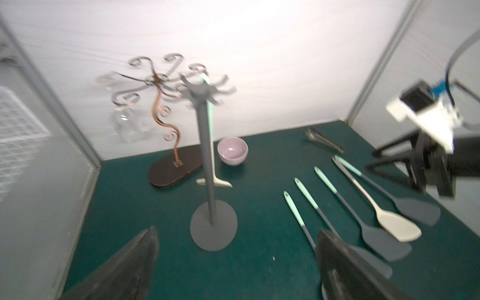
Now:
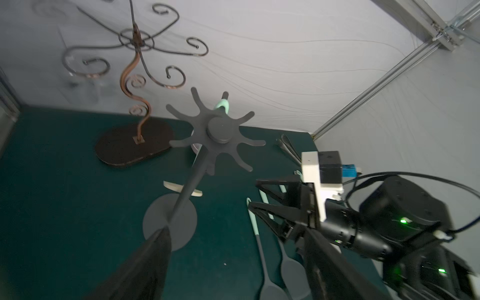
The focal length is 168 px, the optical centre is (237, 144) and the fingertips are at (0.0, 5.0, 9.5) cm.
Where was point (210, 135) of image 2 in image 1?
[192, 93]
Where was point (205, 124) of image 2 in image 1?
[189, 89]
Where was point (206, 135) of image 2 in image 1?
[190, 95]
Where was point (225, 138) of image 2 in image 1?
[203, 90]
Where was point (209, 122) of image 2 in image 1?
[191, 87]
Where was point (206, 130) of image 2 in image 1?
[190, 91]
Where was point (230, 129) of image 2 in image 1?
[206, 86]
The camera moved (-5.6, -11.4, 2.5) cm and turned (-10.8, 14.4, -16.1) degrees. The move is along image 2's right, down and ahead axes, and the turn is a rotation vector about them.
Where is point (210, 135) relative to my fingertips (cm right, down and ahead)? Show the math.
Same point in image 1: (192, 93)
Lens distortion: small
Without the rotation = (192, 93) rotated by (10.8, -14.4, 16.1) degrees = (161, 29)
Disparity in y = 29 − 135 = -106 px
Pixels from centre = 29 − 144 = -115 px
Depth = (focal length × move down − pixels from centre × move ahead) ÷ disparity = (168 × (-11.4) − (-115) × 2.5) ÷ (-106) = (-1915.2 − (-287.5)) ÷ (-106) = -1627.7 ÷ (-106) = 15.4 cm
Right of the camera = (x − centre x) × depth ÷ focal length = (210 − 237) × 15.4 ÷ 168 = -2.5 cm
Down from the camera = (y − centre y) × depth ÷ focal length = (135 − 144) × 15.4 ÷ 168 = -0.8 cm
From the fingertips = (right, down, depth) − fingertips = (-2.5, -0.8, 15.4) − (0.0, 5.0, 9.5) = (-2.5, -5.8, 5.9) cm
Between the fingers? no
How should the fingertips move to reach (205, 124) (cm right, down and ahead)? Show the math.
Same point in image 1: (189, 89)
Lens distortion: small
Without the rotation = (189, 89) rotated by (10.8, -14.4, 16.1) degrees = (158, 22)
Disparity in y = 22 − 124 = -102 px
Pixels from centre = 22 − 144 = -122 px
Depth = (focal length × move down − pixels from centre × move ahead) ÷ disparity = (168 × (-11.4) − (-122) × 2.5) ÷ (-102) = (-1915.2 − (-305)) ÷ (-102) = -1610.2 ÷ (-102) = 15.8 cm
Right of the camera = (x − centre x) × depth ÷ focal length = (205 − 237) × 15.8 ÷ 168 = -3.0 cm
Down from the camera = (y − centre y) × depth ÷ focal length = (124 − 144) × 15.8 ÷ 168 = -1.9 cm
From the fingertips = (right, down, depth) − fingertips = (-3.0, -1.9, 15.8) − (0.0, 5.0, 9.5) = (-3.0, -6.9, 6.3) cm
Between the fingers? no
